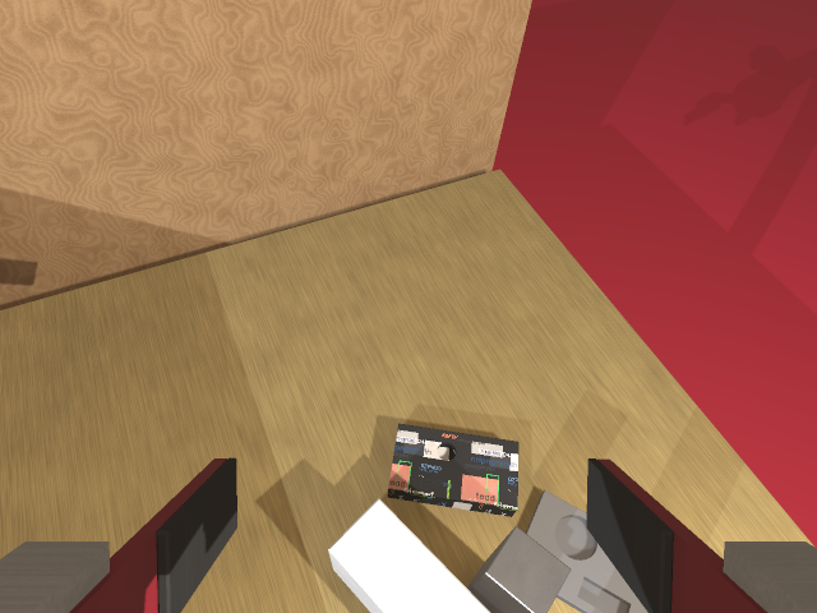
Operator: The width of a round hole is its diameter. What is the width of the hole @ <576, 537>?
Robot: 1.6in
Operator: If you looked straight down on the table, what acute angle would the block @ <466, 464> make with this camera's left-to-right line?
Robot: 8 degrees
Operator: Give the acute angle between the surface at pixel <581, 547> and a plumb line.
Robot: 90 degrees
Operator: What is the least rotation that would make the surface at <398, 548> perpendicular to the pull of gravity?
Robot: 0 degrees
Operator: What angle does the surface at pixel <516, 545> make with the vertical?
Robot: 90 degrees
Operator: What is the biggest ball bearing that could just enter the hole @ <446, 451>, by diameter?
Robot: 0.7in
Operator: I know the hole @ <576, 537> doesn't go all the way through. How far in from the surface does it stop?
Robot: 0.4in
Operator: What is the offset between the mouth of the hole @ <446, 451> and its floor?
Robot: 0.4in
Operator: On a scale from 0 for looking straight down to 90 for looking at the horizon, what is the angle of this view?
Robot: 36 degrees
